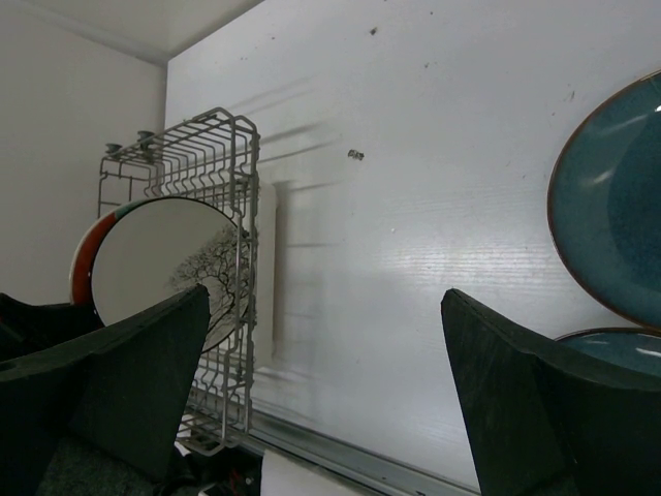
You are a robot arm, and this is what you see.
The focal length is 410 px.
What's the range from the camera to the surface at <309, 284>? about 0.597 m
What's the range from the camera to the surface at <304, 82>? about 0.629 m
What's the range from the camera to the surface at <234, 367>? about 0.605 m
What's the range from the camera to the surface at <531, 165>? about 0.409 m
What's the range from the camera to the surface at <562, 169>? about 0.364 m
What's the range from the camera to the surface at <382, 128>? about 0.529 m
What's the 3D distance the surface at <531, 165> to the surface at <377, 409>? about 0.338 m
